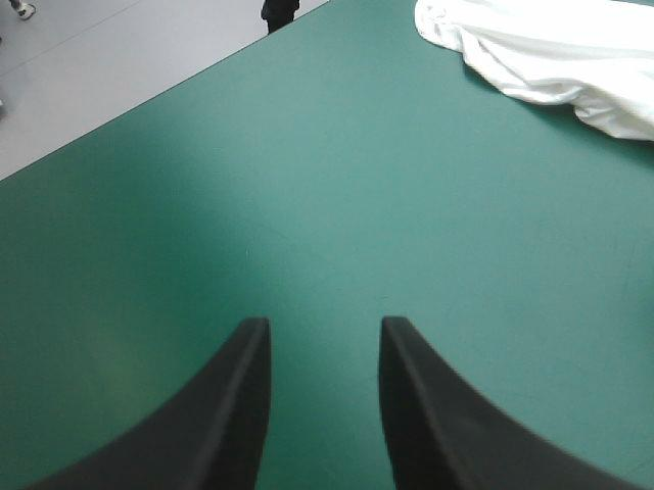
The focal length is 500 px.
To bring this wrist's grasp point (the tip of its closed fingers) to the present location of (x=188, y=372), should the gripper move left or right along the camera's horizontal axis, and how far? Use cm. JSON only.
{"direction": "left", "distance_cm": 13.1}

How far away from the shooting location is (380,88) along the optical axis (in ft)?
2.059

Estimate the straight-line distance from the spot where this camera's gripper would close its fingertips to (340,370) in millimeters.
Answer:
355

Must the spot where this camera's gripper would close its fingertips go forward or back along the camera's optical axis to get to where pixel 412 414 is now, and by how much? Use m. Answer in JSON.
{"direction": "back", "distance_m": 0.034}

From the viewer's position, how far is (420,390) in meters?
0.084

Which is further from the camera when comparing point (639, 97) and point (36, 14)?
point (36, 14)

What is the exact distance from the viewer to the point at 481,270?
480 millimetres

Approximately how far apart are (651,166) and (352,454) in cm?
39.4

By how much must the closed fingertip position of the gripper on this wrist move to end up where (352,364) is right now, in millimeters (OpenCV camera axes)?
(25, 100, 339)

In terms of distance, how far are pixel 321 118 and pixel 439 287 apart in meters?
0.262

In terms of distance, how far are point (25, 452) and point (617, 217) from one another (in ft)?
1.966

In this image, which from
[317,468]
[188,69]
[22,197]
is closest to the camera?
[317,468]

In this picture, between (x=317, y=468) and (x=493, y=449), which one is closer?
(x=493, y=449)

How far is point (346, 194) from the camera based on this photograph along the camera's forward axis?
0.556m

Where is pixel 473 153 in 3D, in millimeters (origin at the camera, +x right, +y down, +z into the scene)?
(163, -72, 549)

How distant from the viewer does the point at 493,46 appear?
2.044 ft

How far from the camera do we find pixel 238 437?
83 millimetres

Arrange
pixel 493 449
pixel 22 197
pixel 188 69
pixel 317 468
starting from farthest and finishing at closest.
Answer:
pixel 188 69, pixel 22 197, pixel 317 468, pixel 493 449

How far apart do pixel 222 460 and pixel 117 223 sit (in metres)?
0.582

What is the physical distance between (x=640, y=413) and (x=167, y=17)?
7.701ft

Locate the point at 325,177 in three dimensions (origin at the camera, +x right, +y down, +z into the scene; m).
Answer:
(0.003, -0.049, 0.575)

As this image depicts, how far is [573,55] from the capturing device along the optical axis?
587 millimetres

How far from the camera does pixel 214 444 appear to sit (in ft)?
0.223

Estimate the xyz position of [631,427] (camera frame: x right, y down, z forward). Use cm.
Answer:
(23.6, 16.0, 39.2)

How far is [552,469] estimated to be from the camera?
0.062 m

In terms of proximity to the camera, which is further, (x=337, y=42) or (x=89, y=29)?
(x=89, y=29)

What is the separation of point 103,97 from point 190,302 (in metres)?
1.835
